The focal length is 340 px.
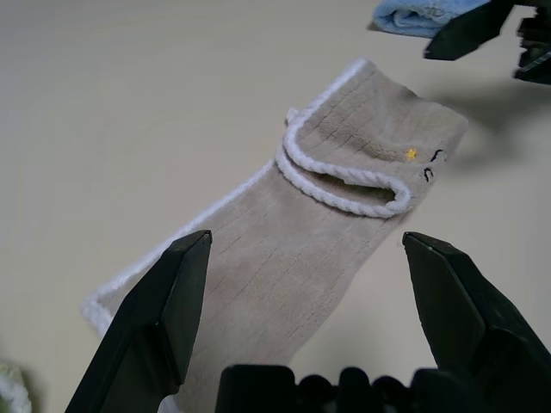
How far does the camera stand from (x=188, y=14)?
602 millimetres

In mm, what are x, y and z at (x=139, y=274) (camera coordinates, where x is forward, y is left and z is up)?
(232, 93, -42)

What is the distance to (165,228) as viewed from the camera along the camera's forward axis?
0.260m

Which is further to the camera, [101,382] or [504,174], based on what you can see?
[504,174]

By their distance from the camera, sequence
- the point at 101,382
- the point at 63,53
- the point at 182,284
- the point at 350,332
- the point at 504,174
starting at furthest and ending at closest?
the point at 63,53
the point at 504,174
the point at 350,332
the point at 182,284
the point at 101,382

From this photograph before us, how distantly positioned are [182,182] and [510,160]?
28.1 cm

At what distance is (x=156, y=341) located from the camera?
74mm

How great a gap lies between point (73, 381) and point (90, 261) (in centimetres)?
8.4

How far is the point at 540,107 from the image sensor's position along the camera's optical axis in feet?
1.098

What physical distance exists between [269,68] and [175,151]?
0.187m

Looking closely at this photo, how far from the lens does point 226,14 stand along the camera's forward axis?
0.587m

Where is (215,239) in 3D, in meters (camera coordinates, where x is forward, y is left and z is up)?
(0.246, 0.043, -0.020)

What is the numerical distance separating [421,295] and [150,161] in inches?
10.93

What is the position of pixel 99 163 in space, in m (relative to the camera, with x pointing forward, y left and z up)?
(0.322, 0.167, 0.046)

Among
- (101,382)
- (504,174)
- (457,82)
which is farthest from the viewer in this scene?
(457,82)

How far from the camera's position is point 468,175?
10.85 inches

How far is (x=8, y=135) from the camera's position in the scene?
14.55 inches

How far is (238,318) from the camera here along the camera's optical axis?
0.673 ft

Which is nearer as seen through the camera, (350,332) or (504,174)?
(350,332)

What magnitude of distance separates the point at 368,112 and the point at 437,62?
18.1 cm

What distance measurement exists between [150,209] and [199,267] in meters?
0.185

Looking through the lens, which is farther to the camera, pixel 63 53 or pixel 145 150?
pixel 63 53

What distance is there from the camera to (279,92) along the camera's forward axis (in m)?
0.388
